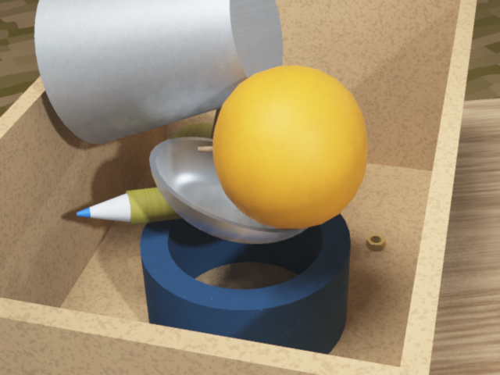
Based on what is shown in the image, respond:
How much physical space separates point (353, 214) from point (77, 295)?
168mm

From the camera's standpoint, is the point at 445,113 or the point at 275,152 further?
the point at 445,113

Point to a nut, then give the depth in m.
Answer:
[376, 242], 0.496 m

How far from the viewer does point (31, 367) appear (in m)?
0.296

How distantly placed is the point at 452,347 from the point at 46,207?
21.3cm

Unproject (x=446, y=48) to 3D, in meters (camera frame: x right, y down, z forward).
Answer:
(0.114, -0.081, 0.504)

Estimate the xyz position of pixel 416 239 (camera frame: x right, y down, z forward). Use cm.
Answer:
(9.5, 3.0, 49.8)

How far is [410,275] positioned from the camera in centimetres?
47.3

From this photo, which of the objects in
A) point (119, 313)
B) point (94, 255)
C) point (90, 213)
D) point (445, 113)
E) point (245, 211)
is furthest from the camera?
point (94, 255)

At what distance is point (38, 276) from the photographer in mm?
429

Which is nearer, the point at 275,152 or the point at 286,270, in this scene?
the point at 275,152

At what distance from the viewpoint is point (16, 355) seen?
0.294 m

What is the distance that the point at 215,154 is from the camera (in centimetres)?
35.9

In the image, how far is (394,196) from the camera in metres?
0.533

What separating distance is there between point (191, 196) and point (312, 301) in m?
0.074

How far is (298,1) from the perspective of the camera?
0.511m

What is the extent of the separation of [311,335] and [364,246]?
0.329 feet

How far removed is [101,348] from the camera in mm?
281
